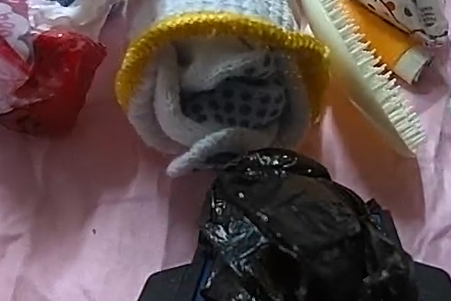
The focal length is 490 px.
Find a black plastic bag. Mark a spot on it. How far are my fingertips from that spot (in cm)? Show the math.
Where the fingertips would meet: pixel (295, 237), depth ≈ 13.1 cm
Black plastic bag: pixel (313, 262), depth ≈ 8.5 cm
Ahead = object depth − fingertip depth = 8.5 − 13.1 = -4.6 cm
Right of the fingertips ≈ 0.3 cm
Down from the fingertips ≈ -0.7 cm
Straight-line distance = √(ahead² + right² + down²) = √((-4.6)² + 0.3² + (-0.7)²) = 4.7 cm
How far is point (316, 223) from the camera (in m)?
0.092
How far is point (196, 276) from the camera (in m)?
0.093
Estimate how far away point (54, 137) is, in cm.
14.3
